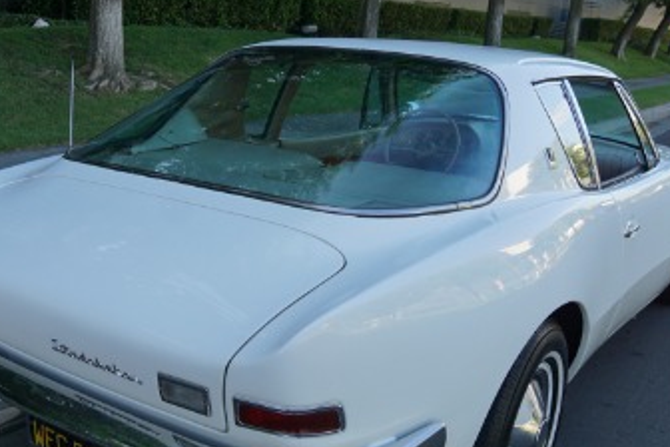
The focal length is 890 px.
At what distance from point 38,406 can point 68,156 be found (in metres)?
1.26

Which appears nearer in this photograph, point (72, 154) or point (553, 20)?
point (72, 154)

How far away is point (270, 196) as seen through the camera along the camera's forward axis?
280 cm

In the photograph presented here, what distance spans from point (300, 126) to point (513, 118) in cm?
81

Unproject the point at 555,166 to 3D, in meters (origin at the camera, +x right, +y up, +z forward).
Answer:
(0.78, 0.20, 3.29)

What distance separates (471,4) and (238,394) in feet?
112

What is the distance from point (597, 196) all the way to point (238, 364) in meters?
1.96

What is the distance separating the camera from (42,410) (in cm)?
239

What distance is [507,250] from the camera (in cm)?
275

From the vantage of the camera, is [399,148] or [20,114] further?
[20,114]

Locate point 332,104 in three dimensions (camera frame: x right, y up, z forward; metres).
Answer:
(-0.02, 0.46, 3.56)

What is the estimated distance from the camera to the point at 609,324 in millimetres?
3720

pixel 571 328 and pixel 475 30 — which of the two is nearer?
pixel 571 328

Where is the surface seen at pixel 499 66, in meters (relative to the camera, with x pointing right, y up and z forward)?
(0.60, 0.57, 3.40)

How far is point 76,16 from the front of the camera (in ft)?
51.4

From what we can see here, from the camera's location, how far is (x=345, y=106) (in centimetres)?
348

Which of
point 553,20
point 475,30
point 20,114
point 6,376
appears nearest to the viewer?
point 6,376

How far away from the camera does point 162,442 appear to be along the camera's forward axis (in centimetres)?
222

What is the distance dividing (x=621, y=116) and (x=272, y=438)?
10.1ft

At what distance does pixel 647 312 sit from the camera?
5.71m

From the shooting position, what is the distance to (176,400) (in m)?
2.18

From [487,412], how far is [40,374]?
1.30m

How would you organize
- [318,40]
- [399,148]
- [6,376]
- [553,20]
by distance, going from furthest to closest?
1. [553,20]
2. [318,40]
3. [399,148]
4. [6,376]
